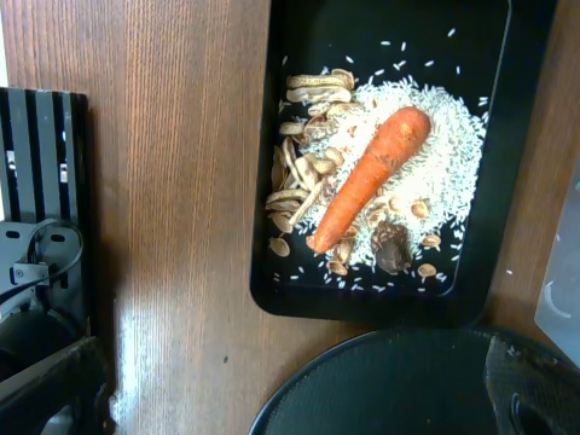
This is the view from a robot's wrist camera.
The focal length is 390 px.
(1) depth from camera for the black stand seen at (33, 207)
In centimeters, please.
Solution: It's 31.3 centimeters away.
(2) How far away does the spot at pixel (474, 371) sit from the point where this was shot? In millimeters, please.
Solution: Around 362 millimeters.
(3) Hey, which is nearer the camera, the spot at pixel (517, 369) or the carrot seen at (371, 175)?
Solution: The spot at pixel (517, 369) is closer to the camera.
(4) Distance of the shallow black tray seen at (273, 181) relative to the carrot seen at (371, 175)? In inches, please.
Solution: 3.2 inches
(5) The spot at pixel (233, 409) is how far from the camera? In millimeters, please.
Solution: 379 millimeters or so.
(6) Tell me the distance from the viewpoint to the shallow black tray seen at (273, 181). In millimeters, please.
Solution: It's 323 millimeters away.
